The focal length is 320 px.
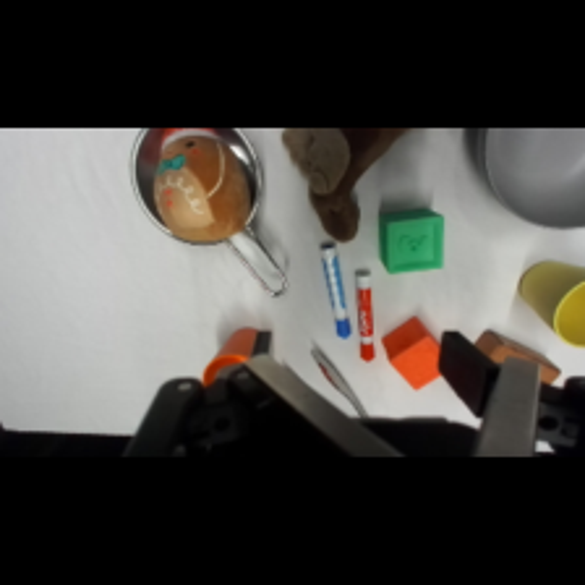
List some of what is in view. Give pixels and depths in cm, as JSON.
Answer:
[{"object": "metal dish", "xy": [249, 158], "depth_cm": 31.6}]

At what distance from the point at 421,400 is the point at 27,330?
58.9 centimetres

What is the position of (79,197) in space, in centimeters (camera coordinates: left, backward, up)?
(26.0, -38.3, 12.1)

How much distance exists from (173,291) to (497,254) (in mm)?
408

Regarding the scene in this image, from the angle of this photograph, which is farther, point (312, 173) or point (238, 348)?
point (238, 348)

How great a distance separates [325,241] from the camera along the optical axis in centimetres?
38.3

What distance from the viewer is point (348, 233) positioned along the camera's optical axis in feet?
1.102

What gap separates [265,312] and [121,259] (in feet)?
0.652

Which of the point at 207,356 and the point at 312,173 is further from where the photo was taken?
the point at 207,356

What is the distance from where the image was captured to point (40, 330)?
463 millimetres

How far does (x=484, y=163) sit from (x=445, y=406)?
0.334 m

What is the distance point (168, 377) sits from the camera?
1.574 feet

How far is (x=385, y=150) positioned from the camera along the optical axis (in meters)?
0.305

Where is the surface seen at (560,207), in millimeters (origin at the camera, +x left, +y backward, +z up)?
(-277, -328, 93)

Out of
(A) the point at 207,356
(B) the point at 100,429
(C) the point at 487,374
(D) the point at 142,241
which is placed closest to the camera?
(C) the point at 487,374

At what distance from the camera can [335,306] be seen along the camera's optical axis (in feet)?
1.308

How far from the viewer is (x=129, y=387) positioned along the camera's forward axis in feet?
1.620

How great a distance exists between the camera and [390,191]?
357 mm
